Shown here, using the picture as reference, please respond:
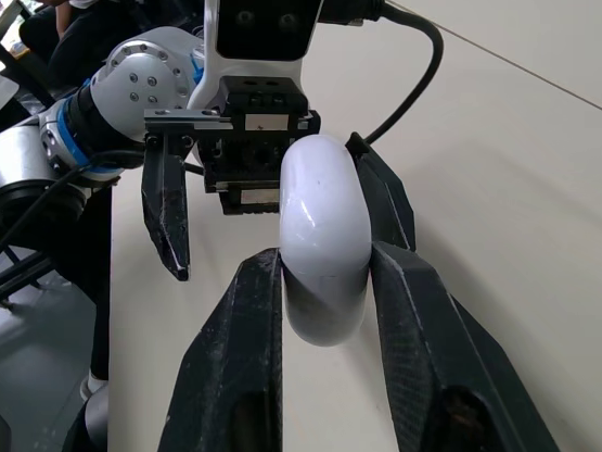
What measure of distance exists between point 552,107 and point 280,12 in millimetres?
237

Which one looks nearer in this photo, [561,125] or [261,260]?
[261,260]

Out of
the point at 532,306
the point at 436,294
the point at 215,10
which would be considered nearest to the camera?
the point at 436,294

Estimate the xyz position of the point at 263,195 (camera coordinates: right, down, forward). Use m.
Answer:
(-0.017, -0.014, 0.189)

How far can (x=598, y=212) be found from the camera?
0.237 m

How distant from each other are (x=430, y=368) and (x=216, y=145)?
0.136 m

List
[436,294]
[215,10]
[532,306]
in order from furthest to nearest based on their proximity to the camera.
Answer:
1. [532,306]
2. [215,10]
3. [436,294]

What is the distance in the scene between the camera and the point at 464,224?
263 millimetres

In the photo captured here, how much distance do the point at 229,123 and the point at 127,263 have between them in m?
0.227

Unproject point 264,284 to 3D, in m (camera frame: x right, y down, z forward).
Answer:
(-0.007, 0.010, 0.076)

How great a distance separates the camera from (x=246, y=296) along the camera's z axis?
0.241ft

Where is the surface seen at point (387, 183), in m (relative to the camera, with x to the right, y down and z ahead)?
(0.033, -0.017, 0.164)

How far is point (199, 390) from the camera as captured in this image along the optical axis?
0.200ft

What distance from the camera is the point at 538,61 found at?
335mm

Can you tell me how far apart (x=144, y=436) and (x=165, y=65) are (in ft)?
0.725

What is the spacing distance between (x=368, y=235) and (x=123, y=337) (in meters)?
0.269

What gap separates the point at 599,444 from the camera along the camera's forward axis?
6.78 inches

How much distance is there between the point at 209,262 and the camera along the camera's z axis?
1.047 ft

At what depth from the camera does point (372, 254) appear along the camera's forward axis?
0.306 feet

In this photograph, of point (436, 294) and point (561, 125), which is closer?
point (436, 294)

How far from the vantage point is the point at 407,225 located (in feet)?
0.458

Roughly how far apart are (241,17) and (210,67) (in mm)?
27

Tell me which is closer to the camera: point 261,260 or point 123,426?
point 261,260
